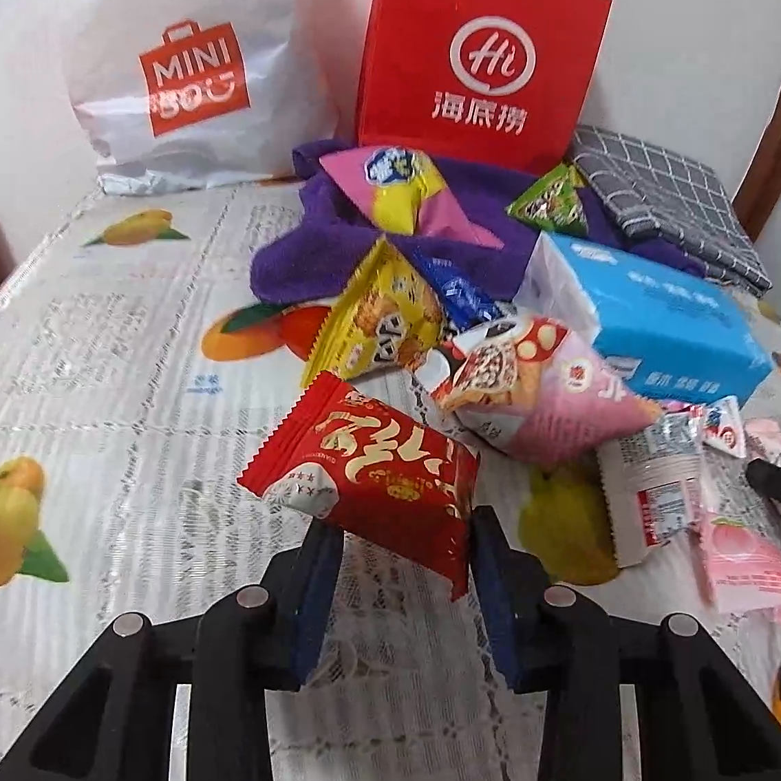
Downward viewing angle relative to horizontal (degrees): 46
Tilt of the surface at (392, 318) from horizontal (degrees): 80
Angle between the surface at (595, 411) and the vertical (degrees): 41
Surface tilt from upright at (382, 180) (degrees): 44
